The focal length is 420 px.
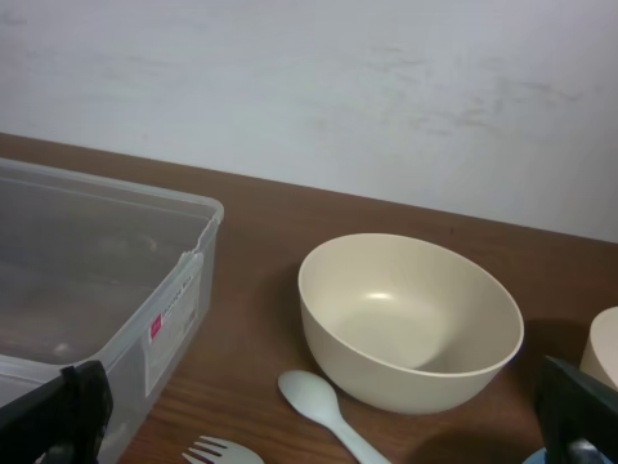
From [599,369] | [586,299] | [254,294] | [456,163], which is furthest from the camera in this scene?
[456,163]

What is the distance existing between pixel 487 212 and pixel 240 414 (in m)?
0.485

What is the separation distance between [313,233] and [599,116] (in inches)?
15.85

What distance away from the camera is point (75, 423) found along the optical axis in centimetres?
8.3

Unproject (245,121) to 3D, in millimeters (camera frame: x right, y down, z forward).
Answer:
(-93, -161, 612)

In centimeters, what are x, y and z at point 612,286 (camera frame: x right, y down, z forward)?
(36.7, 6.6, 49.9)

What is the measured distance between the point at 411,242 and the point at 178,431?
24.5cm

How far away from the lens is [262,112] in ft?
1.974

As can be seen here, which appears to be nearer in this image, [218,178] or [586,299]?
[586,299]

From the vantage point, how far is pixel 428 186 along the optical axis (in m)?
0.615

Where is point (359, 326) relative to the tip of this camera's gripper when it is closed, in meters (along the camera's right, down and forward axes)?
(0.044, 0.049, 0.273)

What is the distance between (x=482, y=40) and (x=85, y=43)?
542 millimetres

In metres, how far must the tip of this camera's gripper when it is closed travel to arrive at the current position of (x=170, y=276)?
0.172

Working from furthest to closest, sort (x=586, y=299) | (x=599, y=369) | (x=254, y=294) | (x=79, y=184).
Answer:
(x=586, y=299) → (x=254, y=294) → (x=79, y=184) → (x=599, y=369)

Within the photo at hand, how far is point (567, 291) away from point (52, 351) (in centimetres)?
51.6

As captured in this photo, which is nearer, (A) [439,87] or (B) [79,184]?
(B) [79,184]

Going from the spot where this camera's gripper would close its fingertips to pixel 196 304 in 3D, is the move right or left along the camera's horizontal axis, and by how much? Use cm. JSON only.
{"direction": "left", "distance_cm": 8.5}

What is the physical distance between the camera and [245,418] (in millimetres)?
278

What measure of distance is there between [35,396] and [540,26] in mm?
606

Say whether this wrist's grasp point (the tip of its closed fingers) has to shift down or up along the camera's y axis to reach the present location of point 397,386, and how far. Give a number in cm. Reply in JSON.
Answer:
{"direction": "down", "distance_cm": 5.9}

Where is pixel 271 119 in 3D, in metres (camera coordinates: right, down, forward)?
(-0.055, -0.163, 0.604)

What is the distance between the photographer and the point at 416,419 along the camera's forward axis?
0.294 metres

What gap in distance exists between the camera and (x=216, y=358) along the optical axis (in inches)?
12.59

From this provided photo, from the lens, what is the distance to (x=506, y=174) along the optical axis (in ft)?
1.932

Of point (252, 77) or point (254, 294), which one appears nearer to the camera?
point (254, 294)

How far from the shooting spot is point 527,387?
1.103 feet

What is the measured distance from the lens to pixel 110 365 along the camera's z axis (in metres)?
0.191
